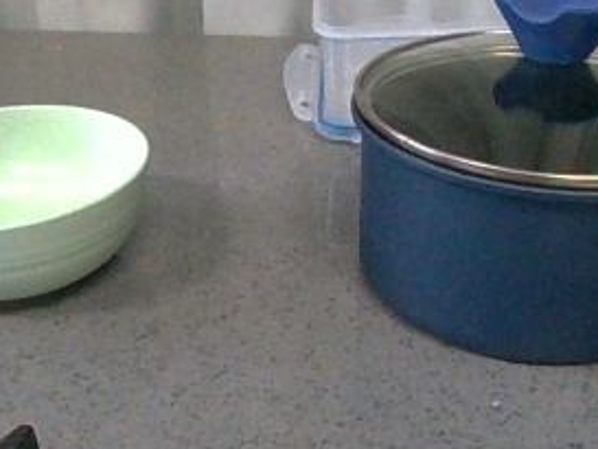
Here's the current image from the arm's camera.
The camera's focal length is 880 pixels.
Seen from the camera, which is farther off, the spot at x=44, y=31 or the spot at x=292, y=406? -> spot at x=44, y=31
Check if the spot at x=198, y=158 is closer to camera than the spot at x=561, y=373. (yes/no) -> No.
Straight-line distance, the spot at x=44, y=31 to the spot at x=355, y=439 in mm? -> 570
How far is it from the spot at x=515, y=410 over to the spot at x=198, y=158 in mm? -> 278
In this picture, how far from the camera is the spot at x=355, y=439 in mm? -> 323
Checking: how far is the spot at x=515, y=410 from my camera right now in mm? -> 335
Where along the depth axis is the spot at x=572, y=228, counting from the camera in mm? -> 318
